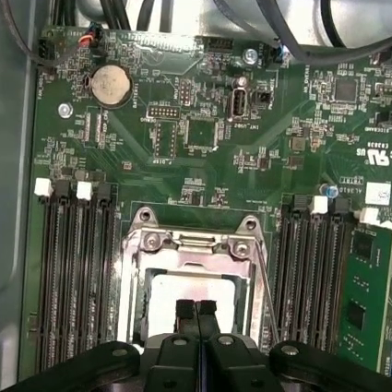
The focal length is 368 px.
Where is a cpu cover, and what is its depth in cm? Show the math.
Location: (191, 244)
Opposite edges: (121, 273), (267, 278)
Apparent size = √((267 − 121)² + (278 − 273)²) = 146 px
Physical size ≈ 7.7 cm
Depth = focal length × physical size ÷ apparent size = 368 × 7.7 ÷ 146 = 19.4 cm
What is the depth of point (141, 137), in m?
0.19
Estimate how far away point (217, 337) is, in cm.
11.7
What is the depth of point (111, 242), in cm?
19.2
